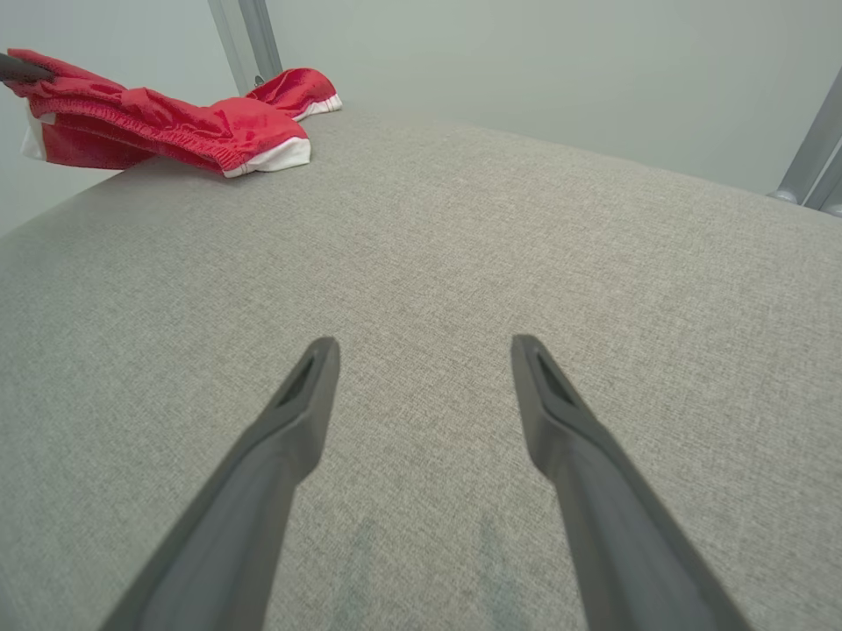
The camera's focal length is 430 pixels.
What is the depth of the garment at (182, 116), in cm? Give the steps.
Physical size ≈ 22.8 cm
Edges: (28, 106), (300, 125)
Size in the image = √((300 − 28)² + (125 − 106)²) = 273 px
Depth = focal length × physical size ÷ size in the image = 430 × 22.8 ÷ 273 = 35.9 cm
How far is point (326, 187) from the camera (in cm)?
35.2
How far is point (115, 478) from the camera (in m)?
0.209
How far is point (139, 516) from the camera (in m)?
0.195
